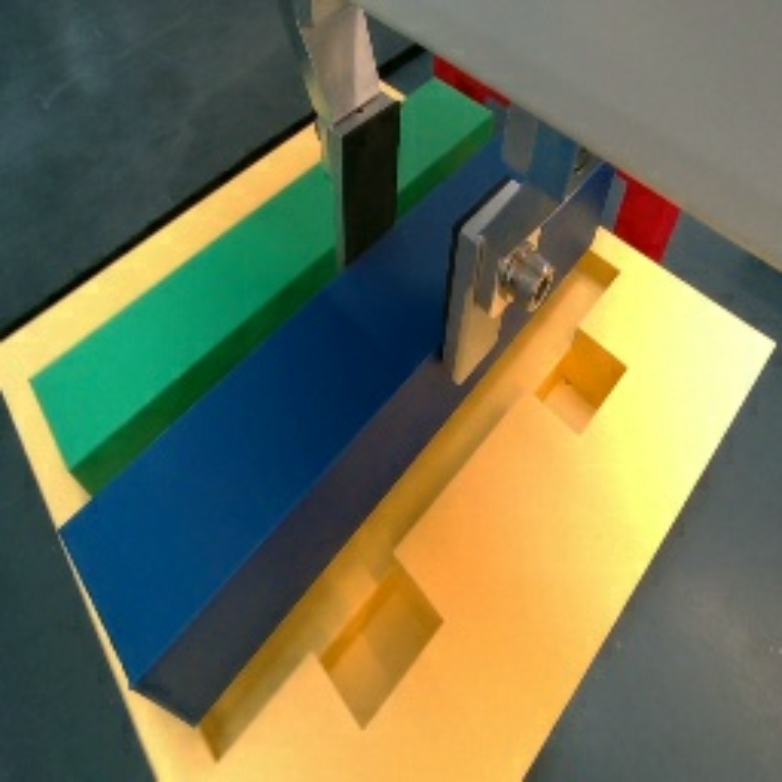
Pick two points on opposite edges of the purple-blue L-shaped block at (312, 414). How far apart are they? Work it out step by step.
Actual span ≈ 5.1 cm
Endpoints: (248, 361), (394, 481)
Apparent span = √((394 - 248)² + (481 - 361)²) = 189 px
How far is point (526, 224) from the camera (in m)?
0.111
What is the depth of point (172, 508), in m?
0.109
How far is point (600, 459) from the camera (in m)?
0.164
